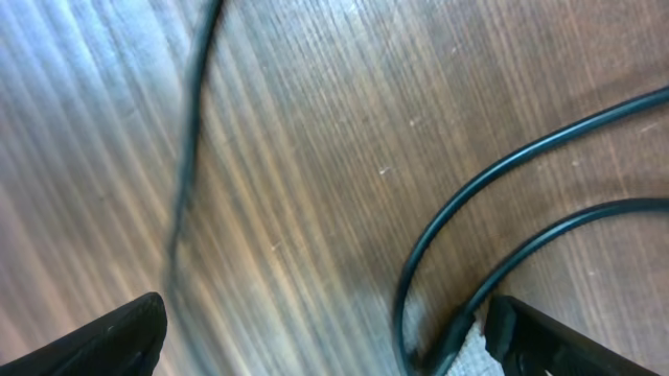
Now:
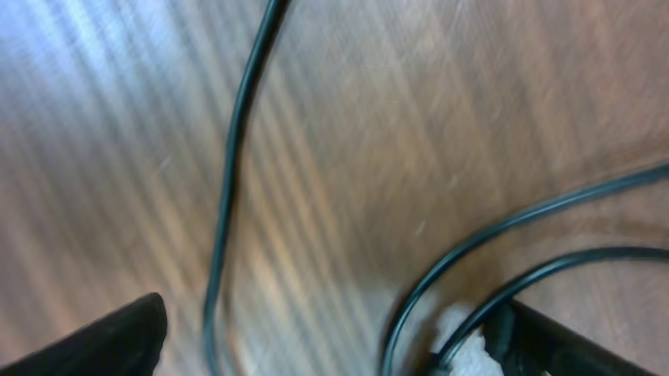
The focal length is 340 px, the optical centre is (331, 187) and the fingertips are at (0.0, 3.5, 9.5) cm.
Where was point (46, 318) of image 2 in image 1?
[46, 311]
